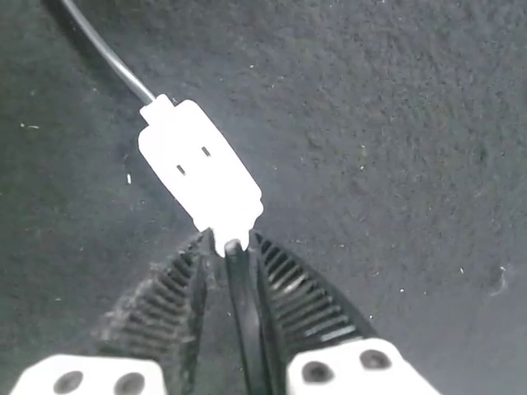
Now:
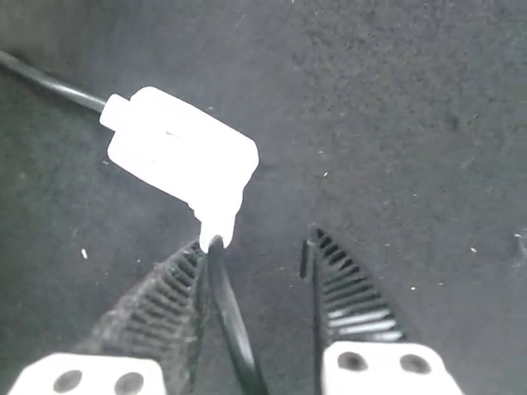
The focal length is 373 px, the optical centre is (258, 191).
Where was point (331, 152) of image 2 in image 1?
[371, 150]
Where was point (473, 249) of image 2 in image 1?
[461, 270]
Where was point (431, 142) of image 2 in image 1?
[458, 166]
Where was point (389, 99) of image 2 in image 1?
[435, 116]
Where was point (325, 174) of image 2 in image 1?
[360, 168]
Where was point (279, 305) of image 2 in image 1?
hidden
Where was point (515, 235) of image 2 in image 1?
[501, 268]
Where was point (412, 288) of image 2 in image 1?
[401, 290]
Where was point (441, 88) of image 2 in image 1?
[482, 120]
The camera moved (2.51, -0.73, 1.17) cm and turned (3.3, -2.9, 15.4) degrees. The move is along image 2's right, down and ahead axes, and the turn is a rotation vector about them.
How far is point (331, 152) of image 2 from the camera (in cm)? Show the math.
Match in image 1: (371, 150)
Lens distortion: small
Without the rotation = (371, 150) rotated by (-3.3, 2.9, -15.4) degrees = (379, 140)
Parallax in x = 379 - 331 = 48 px
Pixels from centre = 379 - 258 = 121 px
Depth = (focal length × move right - pixels from centre × move ahead) / parallax = (373 × 2.51 - 121 × 1.17) / 48 = (936.23 - 141.57) / 48 = 794.66 / 48 = 16.6 cm
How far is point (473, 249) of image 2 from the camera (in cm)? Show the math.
Match in image 1: (461, 270)
Lens distortion: small
Without the rotation = (461, 270) rotated by (-3.3, 2.9, -15.4) degrees = (506, 233)
Parallax in x = 506 - 473 = 33 px
Pixels from centre = 506 - 258 = 248 px
Depth = (focal length × move right - pixels from centre × move ahead) / parallax = (373 × 2.51 - 248 × 1.17) / 33 = (936.23 - 290.16) / 33 = 646.07 / 33 = 19.6 cm
